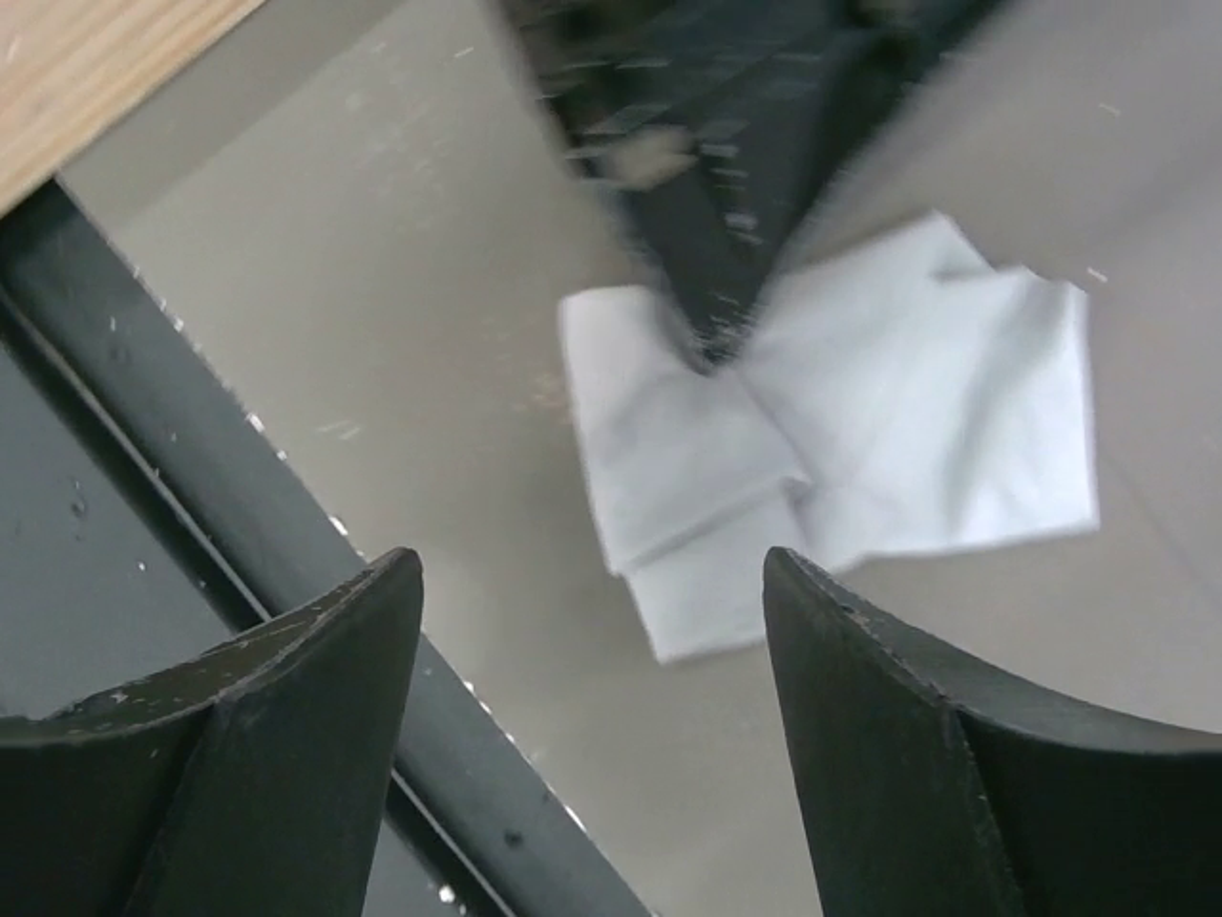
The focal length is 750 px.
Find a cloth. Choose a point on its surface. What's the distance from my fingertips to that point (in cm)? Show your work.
Where the fingertips would meet: at (592, 566), depth ≈ 14.9 cm
Cloth: at (902, 411), depth ≈ 20.7 cm
Forward = object depth - fingertip depth = 20.7 - 14.9 = 5.8 cm
Right of the fingertips ≈ 8.4 cm
Down from the fingertips ≈ -3.5 cm
Straight-line distance = √(forward² + right² + down²) = √(5.8² + 8.4² + (-3.5)²) = 10.8 cm
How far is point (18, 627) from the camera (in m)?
0.203
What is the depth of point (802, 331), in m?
0.207
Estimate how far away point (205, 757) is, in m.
0.067
